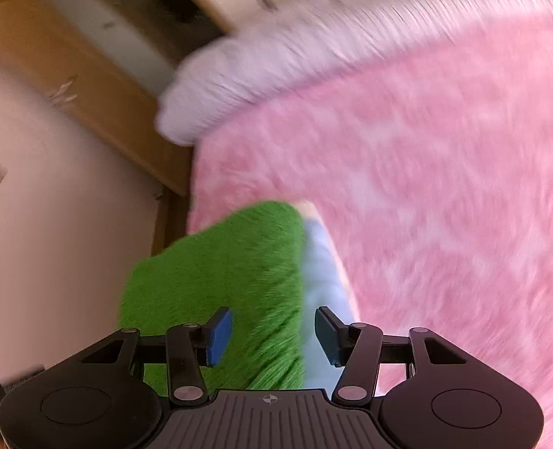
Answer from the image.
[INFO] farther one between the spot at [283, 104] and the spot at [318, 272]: the spot at [283, 104]
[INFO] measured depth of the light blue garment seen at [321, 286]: 9.6 inches
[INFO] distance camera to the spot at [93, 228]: 44.3 inches
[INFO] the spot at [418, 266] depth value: 11.1 inches
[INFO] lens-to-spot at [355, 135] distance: 16.3 inches
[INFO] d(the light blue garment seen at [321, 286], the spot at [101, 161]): 60.2 inches
